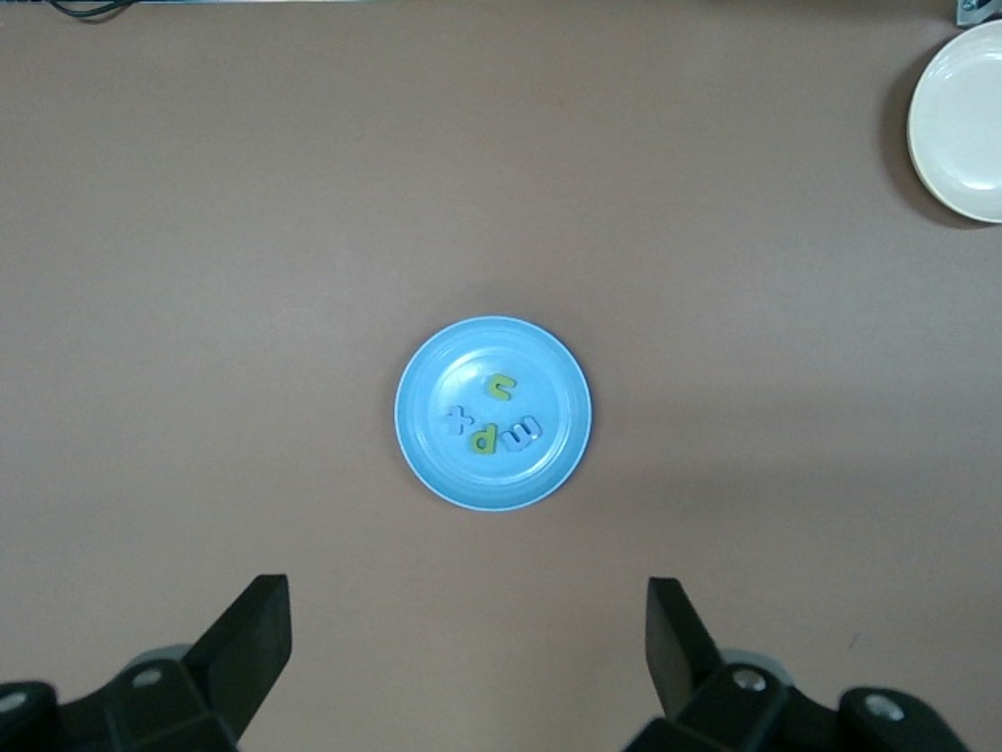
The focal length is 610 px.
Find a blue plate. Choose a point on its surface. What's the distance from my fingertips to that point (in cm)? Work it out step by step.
Where the fingertips would meet: at (467, 612), depth ≈ 16.4 cm
Blue plate: at (492, 395), depth ≈ 63.7 cm
Ahead = object depth - fingertip depth = 63.7 - 16.4 = 47.3 cm
Right of the fingertips ≈ -0.4 cm
Down from the fingertips ≈ -4.9 cm
Total distance = √(ahead² + right² + down²) = √(47.3² + (-0.4)² + (-4.9)²) = 47.6 cm
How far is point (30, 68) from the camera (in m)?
0.626
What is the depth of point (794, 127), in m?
0.631
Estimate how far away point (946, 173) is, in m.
0.619
